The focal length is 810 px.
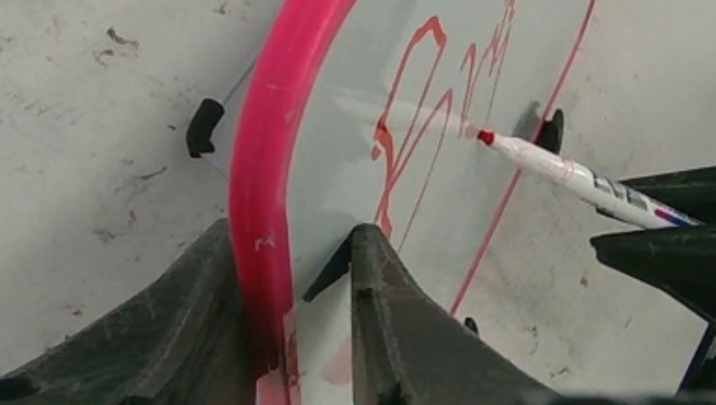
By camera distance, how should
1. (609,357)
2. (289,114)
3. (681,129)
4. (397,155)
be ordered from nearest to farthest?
1. (289,114)
2. (397,155)
3. (609,357)
4. (681,129)

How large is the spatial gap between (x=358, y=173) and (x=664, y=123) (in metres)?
0.49

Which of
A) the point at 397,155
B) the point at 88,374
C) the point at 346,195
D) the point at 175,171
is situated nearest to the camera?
the point at 88,374

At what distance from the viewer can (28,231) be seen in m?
0.29

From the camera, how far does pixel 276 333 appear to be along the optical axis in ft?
0.42

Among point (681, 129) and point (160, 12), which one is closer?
point (160, 12)

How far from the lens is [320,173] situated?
0.12 metres

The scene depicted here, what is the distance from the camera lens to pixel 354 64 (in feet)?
0.38

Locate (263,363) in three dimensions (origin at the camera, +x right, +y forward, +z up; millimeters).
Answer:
(-15, 130, -25)

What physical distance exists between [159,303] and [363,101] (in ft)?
0.15

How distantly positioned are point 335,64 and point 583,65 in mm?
448

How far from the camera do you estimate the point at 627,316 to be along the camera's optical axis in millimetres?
496

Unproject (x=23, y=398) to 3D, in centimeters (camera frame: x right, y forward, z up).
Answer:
(-3.0, 7.1, -1.7)

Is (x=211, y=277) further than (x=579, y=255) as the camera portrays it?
No

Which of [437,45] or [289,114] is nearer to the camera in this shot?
[289,114]

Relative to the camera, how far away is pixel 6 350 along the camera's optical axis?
28.1 cm

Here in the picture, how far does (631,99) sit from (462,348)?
0.50 meters

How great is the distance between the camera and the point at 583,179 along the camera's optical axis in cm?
26.1

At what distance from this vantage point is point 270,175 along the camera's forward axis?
0.10 m

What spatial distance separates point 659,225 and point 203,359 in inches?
8.45

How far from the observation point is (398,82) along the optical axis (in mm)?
140

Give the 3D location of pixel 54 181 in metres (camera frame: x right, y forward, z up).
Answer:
(-0.116, 0.302, 0.008)

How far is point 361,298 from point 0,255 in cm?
22.1
